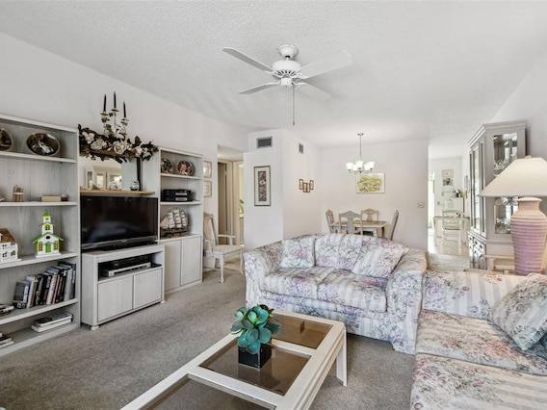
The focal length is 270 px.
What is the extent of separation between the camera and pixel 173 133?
4058 mm

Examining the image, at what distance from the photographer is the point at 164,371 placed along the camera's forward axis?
6.58 ft

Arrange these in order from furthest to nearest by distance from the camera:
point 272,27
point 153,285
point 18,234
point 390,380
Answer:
1. point 153,285
2. point 18,234
3. point 272,27
4. point 390,380

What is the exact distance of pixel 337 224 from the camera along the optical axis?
5.55 metres

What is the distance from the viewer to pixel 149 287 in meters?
3.20

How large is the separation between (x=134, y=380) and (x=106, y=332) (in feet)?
3.07

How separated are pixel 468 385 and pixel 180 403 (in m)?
1.24

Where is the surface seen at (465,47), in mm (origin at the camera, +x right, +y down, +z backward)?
(1765, -1443, -2409)

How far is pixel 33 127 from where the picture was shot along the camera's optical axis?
260cm

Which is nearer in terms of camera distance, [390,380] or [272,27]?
[390,380]

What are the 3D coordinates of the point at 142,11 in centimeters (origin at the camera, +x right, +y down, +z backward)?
(-98, -145, -208)

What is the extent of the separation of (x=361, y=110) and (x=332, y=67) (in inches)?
87.0

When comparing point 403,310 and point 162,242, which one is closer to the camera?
point 403,310

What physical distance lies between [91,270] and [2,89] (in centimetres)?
178

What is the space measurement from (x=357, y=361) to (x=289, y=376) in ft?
3.11

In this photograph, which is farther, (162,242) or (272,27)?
(162,242)

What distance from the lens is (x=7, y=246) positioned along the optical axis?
7.72 feet

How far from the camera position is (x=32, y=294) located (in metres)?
2.51

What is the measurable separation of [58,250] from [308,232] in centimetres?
475

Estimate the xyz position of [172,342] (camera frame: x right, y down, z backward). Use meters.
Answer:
(-0.87, 1.20, -2.42)

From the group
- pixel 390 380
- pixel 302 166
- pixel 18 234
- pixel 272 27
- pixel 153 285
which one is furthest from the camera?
pixel 302 166

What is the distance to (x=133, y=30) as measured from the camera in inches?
91.5

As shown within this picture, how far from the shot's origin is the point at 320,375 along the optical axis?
4.51ft
